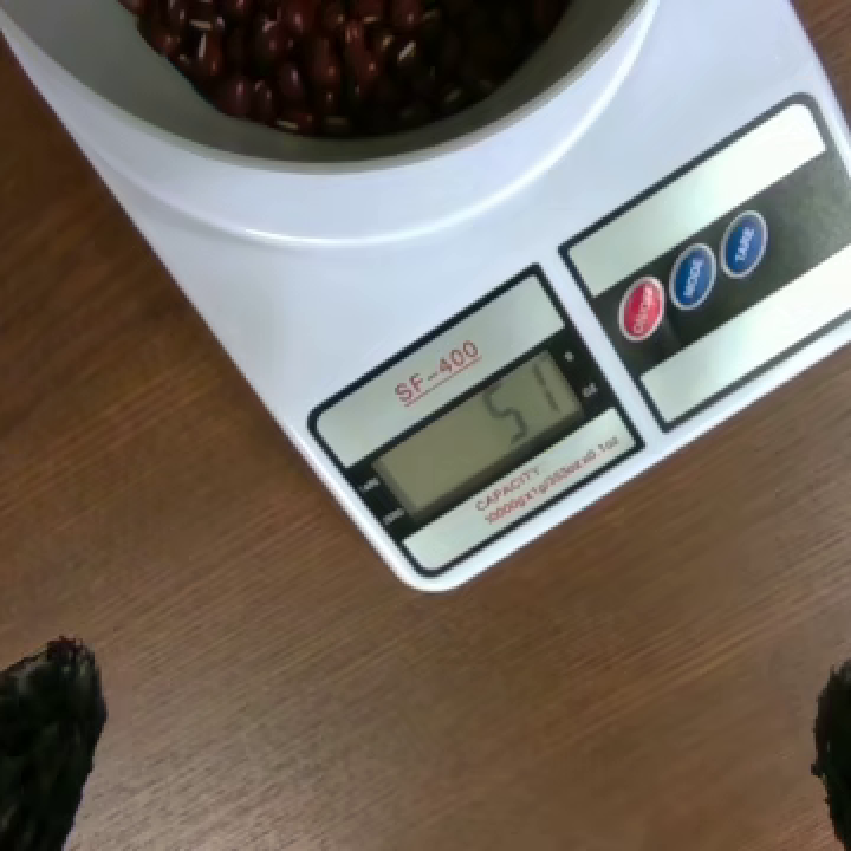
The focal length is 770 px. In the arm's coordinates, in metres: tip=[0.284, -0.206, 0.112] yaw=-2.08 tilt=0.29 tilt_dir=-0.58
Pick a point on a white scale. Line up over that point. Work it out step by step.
White scale: at (502, 308)
Where the gripper would land: (462, 489)
Gap right in the picture ≈ 0.009 m
Gap up in the picture ≈ 0.046 m
Picture right, in the arm's axes = (cos(yaw), sin(yaw)) = (cos(-2.08), sin(-2.08)) = (-0.487, -0.873)
Picture up, in the arm's axes = (-sin(yaw), cos(yaw)) = (0.873, -0.487)
Move = gap right × picture right + gap up × picture up = 0.009 × (-0.487, -0.873) + 0.046 × (0.873, -0.487) = (0.036, -0.030) m
Goal = tip + move = (0.284, -0.206) + (0.036, -0.030) = (0.320, -0.236) m
Distance to move = √(0.036² + (-0.030)²) = 0.047 m
Lined up already (within 0.02 m)? 0.047 ≥ 0.02, so no
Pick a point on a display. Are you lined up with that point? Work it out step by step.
Display: at (523, 405)
Where the gripper would land: (462, 489)
Gap right in the picture ≈ 0.015 m
Gap up in the picture ≈ 0.022 m
Picture right, in the arm's axes = (cos(yaw), sin(yaw)) = (cos(-2.08), sin(-2.08)) = (-0.487, -0.873)
Picture up, in the arm's axes = (-sin(yaw), cos(yaw)) = (0.873, -0.487)
Move = gap right × picture right + gap up × picture up = 0.015 × (-0.487, -0.873) + 0.022 × (0.873, -0.487) = (0.012, -0.024) m
Goal = tip + move = (0.284, -0.206) + (0.012, -0.024) = (0.296, -0.230) m
Distance to move = √(0.012² + (-0.024)²) = 0.027 m
Lined up (within 0.02 m)? 0.027 ≥ 0.02, so no
